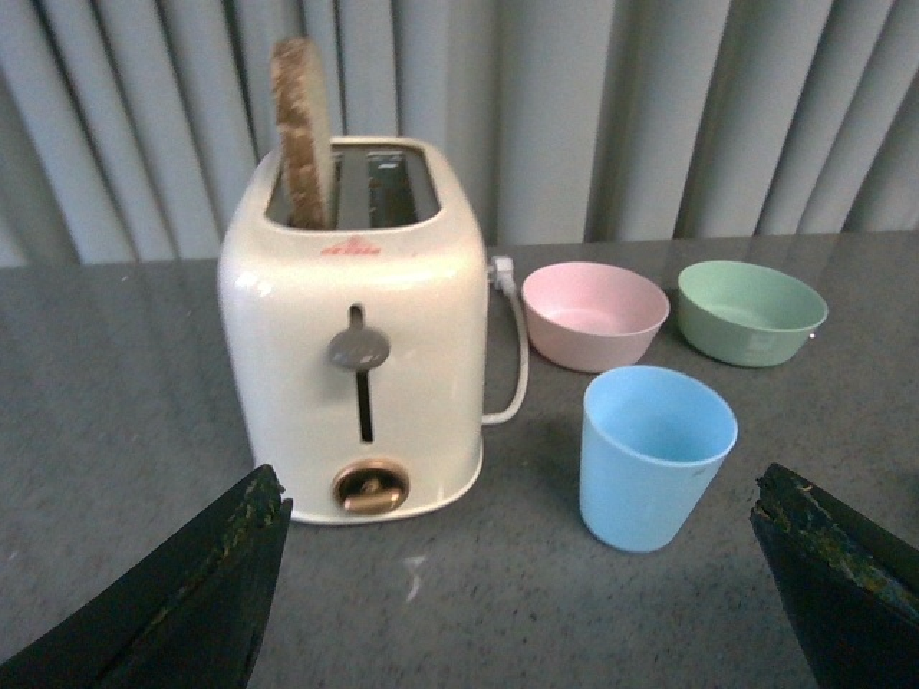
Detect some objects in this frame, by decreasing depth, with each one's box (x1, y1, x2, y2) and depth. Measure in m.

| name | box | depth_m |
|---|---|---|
| green cup | [678, 261, 829, 367] | 0.528 |
| pink cup | [521, 261, 669, 373] | 0.505 |
| light blue cup | [580, 366, 738, 553] | 0.328 |
| bread slice | [271, 37, 335, 230] | 0.266 |
| cream toaster | [218, 136, 488, 524] | 0.223 |

